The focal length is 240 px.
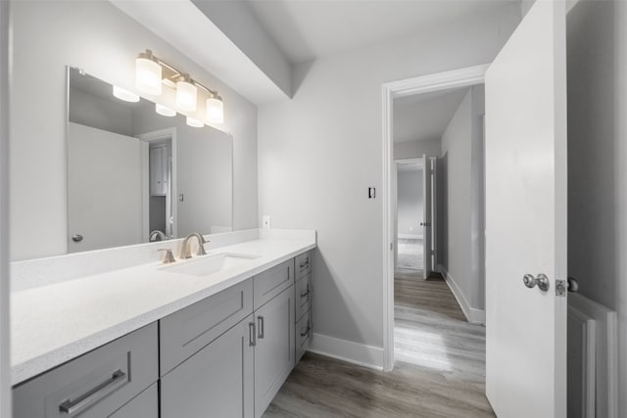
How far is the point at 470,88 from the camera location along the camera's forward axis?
7.99ft

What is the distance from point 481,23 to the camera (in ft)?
5.00

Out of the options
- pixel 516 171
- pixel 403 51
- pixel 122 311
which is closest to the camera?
pixel 122 311

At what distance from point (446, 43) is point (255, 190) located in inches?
71.2

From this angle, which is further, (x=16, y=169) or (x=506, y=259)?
(x=506, y=259)

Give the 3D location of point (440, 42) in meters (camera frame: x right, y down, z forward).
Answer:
(0.87, -1.14, 1.62)

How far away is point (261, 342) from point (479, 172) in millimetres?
2535

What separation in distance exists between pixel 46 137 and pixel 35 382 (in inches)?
36.2

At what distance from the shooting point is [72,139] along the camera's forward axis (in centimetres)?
101

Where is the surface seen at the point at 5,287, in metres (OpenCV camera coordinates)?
(-0.39, 0.10, 0.30)

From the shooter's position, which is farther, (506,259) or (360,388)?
(360,388)

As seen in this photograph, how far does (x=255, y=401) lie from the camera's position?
1.20 m

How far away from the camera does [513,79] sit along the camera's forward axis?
113cm

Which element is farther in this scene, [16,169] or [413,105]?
[413,105]

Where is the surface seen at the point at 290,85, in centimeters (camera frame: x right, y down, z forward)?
(-20, -107, 205)

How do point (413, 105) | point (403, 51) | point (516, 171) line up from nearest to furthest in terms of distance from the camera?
point (516, 171), point (403, 51), point (413, 105)

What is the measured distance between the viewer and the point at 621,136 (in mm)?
818

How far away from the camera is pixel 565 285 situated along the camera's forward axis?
844mm

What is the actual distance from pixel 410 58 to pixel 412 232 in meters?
7.66

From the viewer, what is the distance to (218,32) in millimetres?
1296

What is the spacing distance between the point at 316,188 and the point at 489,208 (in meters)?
1.17

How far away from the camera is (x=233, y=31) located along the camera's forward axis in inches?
54.1

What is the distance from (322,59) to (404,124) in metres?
2.21
